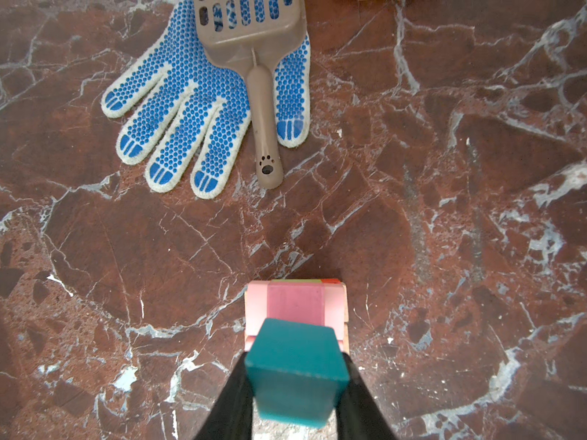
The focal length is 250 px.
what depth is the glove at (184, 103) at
Roughly 8.1 inches
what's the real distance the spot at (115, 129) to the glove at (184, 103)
Roughly 2.6 inches
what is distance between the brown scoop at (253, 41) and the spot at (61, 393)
Roughly 11.8 inches
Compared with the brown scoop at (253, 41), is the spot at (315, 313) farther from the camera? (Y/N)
N
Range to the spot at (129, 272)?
Roughly 8.0 inches
